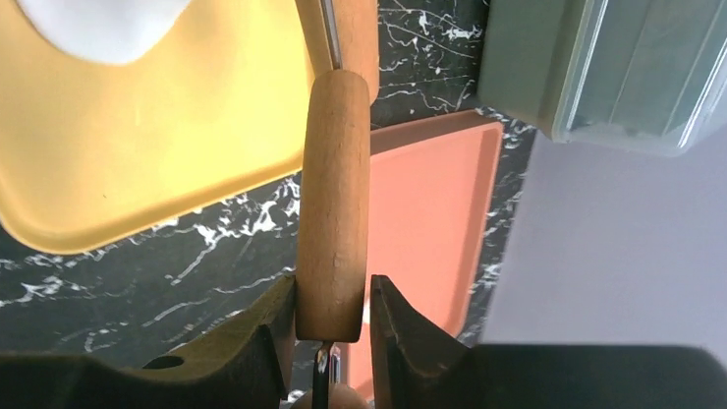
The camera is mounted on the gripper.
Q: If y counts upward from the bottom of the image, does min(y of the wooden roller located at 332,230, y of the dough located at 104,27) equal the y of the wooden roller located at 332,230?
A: yes
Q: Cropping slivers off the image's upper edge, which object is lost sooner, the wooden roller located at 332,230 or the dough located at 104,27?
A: the dough
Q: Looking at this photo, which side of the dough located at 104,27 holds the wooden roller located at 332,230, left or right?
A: right
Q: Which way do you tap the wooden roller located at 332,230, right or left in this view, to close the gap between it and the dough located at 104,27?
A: left
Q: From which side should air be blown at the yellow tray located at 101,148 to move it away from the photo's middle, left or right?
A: right
